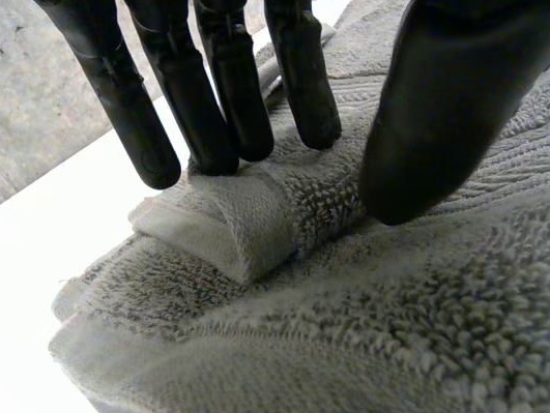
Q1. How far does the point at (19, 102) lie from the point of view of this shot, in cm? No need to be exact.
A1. 53

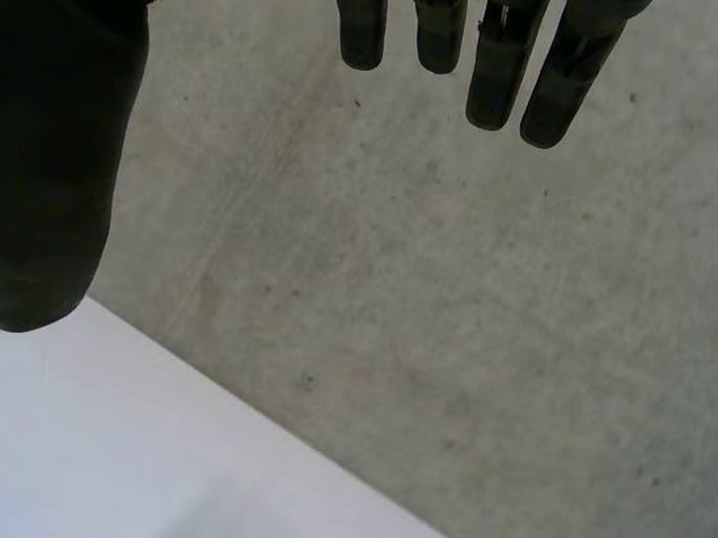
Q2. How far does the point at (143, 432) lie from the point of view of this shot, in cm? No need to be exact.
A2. 54

